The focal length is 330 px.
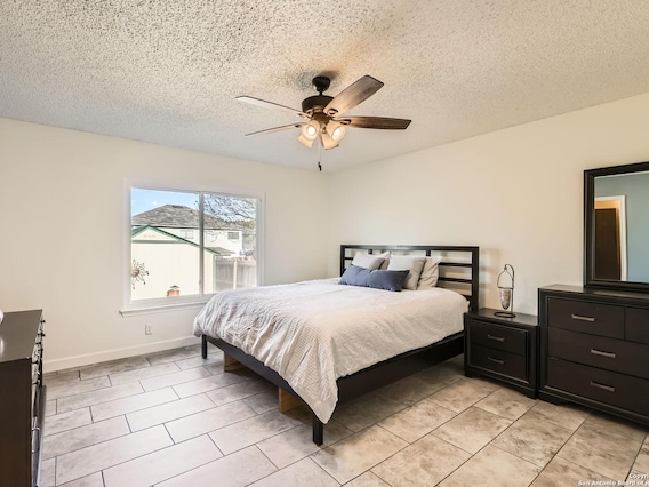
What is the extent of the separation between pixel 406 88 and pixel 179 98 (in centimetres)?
188

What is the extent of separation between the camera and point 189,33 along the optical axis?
1.88 metres

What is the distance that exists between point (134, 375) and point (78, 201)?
195 centimetres

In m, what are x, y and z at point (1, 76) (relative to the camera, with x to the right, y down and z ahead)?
(-2.36, -1.22, 2.29)

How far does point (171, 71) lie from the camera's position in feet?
7.47

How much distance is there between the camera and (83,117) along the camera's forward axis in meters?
3.07

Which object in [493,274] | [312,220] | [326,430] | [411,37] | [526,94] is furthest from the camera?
[312,220]

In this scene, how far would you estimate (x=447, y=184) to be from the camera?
4.10m

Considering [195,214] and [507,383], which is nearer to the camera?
[507,383]

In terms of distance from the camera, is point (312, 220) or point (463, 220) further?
point (312, 220)

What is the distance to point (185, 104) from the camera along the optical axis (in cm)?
284

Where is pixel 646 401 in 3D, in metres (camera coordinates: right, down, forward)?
(2.24, 1.11, 2.37)

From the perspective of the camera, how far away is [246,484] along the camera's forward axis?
1800 mm

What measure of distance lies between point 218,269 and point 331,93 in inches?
116

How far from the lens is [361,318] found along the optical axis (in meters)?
2.52

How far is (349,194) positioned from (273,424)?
374 centimetres

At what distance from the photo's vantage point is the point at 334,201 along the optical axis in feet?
18.6

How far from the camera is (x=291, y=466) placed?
6.39 feet

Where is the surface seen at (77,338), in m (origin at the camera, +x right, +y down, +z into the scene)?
(-2.68, 1.03, 3.42)

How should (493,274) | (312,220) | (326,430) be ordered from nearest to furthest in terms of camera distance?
(326,430), (493,274), (312,220)

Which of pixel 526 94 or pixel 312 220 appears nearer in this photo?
pixel 526 94

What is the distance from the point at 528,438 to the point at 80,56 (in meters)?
3.95

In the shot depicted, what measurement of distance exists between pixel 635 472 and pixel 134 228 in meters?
4.77
